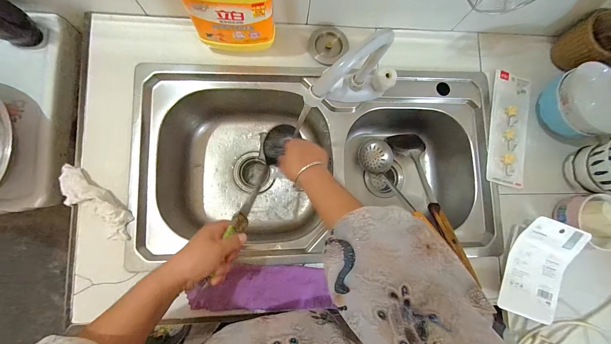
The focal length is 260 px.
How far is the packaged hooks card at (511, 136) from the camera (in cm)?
57.3
